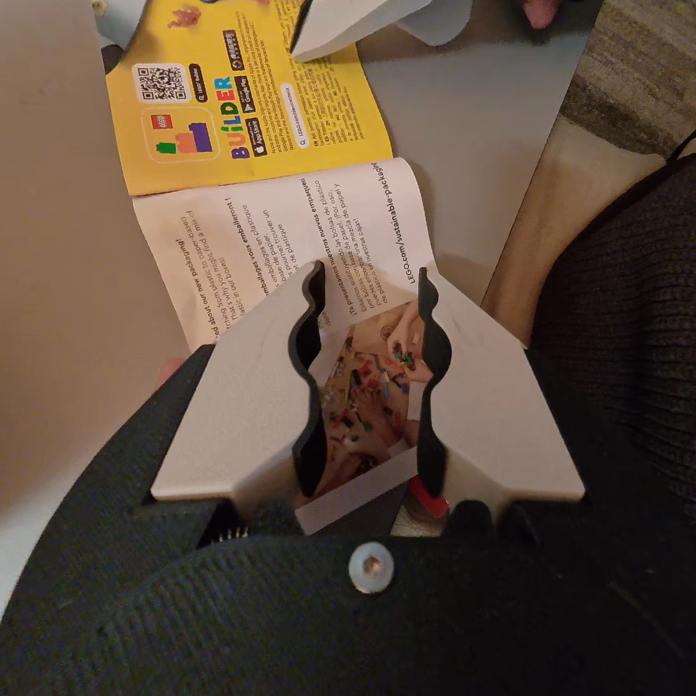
distance camera to the white text page at (287, 240) = 6.0 in
the yellow page at (243, 57) range from camera = 6.1 in
range delta point (378, 469) minus point (251, 492) = 3.2 in
closer to camera (point (274, 492) vs point (217, 369)) = Point (274, 492)
camera proximity point (499, 316) vs point (248, 398) = Point (248, 398)
